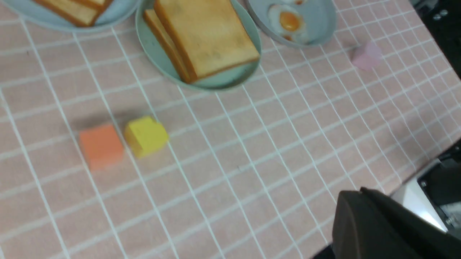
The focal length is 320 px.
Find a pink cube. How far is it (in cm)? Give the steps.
Position in the image: (367, 58)
Opposite edges: (360, 68), (374, 44)
Apparent size = sqrt((374 - 360)^2 + (68 - 44)^2) = 28 px
Physical size ≈ 4.8 cm
Distance from the camera = focal length * physical size / apparent size = 320 * 4.8 / 28 = 54.9 cm
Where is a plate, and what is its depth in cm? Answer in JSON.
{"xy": [228, 79], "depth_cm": 46.6}
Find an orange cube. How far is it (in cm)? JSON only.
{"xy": [101, 146], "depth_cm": 32.6}
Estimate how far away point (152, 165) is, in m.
0.379
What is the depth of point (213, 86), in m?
0.449
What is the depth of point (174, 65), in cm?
43.1
